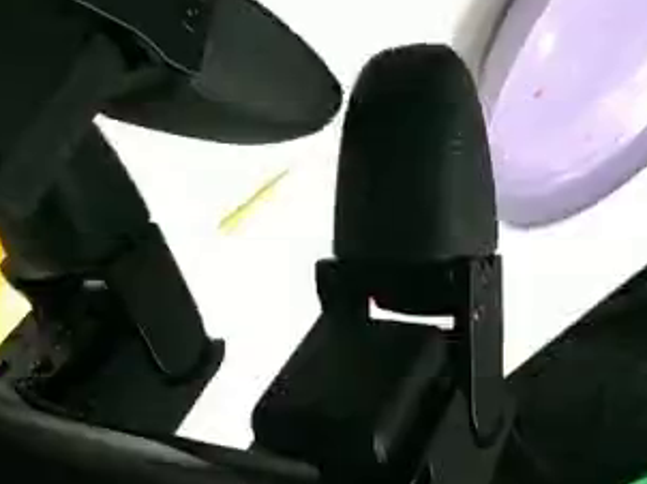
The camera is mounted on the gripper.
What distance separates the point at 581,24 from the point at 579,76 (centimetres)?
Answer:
roughly 3.2 centimetres
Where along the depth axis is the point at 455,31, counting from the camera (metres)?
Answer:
roughly 0.309 metres
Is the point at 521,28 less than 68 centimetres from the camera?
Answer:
yes
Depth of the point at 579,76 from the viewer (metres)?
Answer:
roughly 0.380 metres
